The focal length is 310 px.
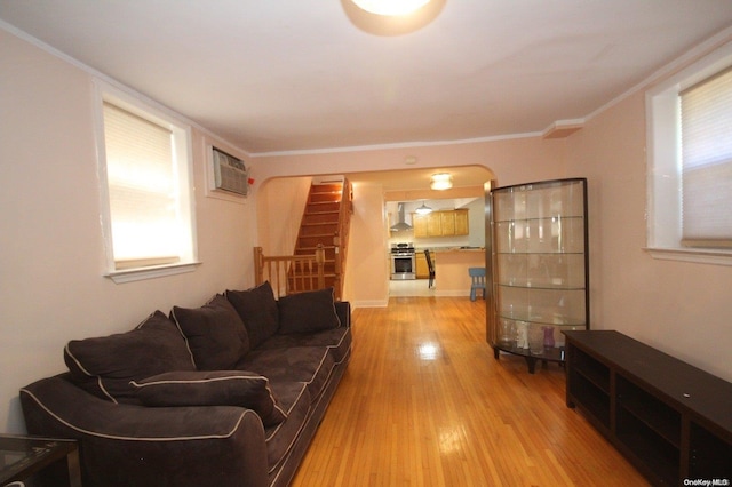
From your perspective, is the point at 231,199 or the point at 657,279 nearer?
the point at 657,279

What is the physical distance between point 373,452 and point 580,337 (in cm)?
175

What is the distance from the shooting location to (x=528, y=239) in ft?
10.5

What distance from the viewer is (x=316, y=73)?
6.46ft

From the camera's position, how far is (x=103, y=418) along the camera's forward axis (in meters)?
1.28

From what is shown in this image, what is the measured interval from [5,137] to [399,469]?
8.52 ft

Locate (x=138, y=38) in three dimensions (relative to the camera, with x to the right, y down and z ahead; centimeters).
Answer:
(-116, -105, 157)

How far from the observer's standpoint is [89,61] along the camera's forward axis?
1.76m

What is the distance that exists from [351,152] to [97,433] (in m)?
3.14

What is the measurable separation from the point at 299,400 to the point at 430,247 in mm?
8760

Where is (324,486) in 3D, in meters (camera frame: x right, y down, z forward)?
(-0.23, 1.33, 1.68)

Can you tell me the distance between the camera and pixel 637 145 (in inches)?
91.3

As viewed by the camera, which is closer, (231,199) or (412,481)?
(412,481)

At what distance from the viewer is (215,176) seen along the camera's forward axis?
2.97 metres

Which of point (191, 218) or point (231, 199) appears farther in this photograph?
point (231, 199)

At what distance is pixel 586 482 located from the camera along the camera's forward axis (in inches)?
65.3

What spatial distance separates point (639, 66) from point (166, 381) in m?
3.31

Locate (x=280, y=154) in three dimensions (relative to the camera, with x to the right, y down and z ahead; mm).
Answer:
(-1035, -1077, 3725)

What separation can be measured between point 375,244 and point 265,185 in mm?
2731

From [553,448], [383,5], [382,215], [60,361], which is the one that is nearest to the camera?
[383,5]

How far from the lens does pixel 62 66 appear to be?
5.47 ft

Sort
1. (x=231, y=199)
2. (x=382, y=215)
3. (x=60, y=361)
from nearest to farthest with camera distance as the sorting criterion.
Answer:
(x=60, y=361) < (x=231, y=199) < (x=382, y=215)

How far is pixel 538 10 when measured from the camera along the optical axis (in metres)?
1.46
